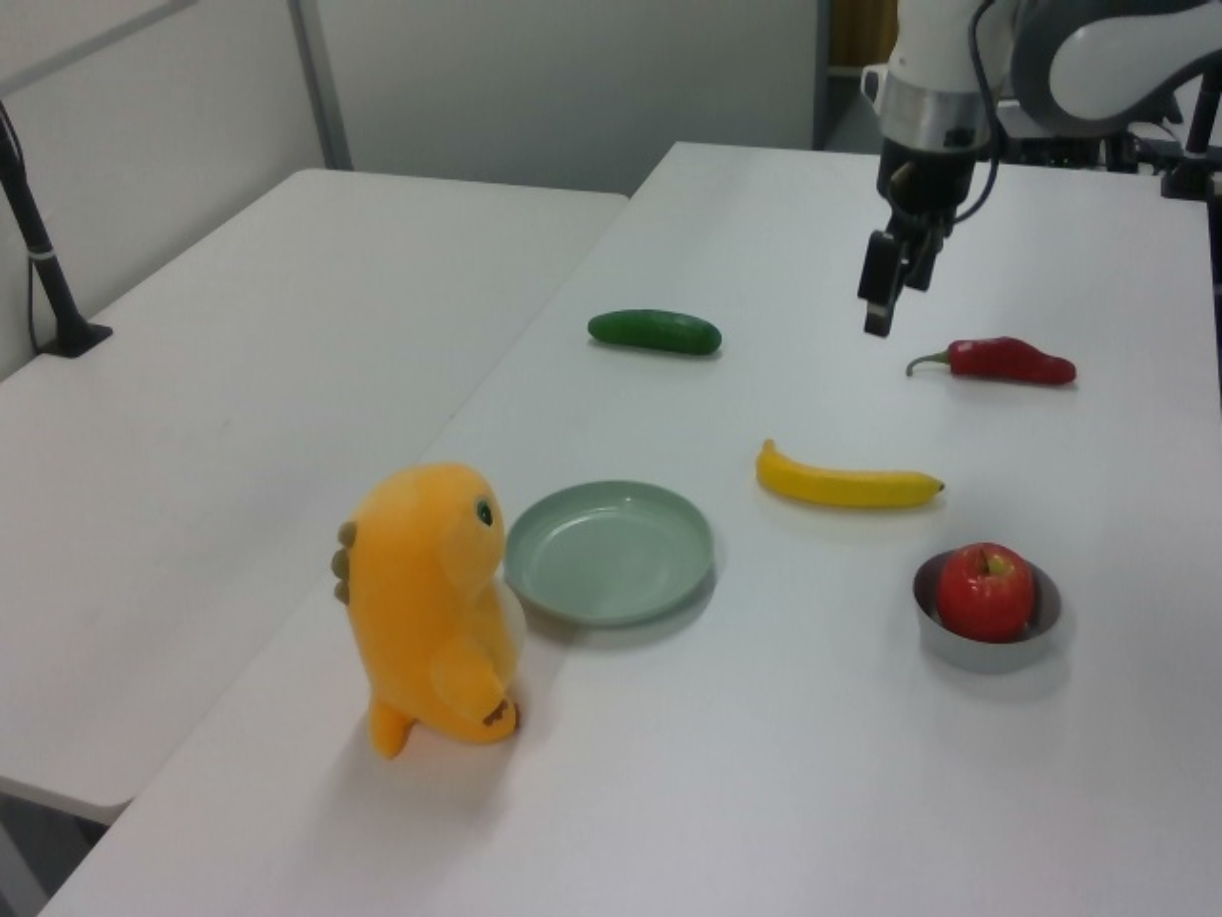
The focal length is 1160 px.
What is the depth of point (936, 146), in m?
0.900
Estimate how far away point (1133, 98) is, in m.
0.769
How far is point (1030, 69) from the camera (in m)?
0.782
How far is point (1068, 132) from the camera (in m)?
0.806
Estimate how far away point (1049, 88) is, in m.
0.775
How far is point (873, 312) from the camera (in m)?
0.995
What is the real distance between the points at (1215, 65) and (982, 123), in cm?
17.5
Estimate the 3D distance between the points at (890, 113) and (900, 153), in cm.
3.4
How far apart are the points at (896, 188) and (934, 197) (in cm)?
3.1
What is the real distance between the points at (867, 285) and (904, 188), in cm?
8.3
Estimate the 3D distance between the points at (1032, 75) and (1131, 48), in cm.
6.2
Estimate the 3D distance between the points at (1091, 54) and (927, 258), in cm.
31.1
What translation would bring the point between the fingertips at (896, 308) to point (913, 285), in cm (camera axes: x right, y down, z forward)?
2.3, -2.5, 2.8
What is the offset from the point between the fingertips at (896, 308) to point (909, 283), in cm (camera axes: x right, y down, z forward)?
1.9, -2.7, 2.9
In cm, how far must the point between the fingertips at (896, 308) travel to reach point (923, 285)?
4.4
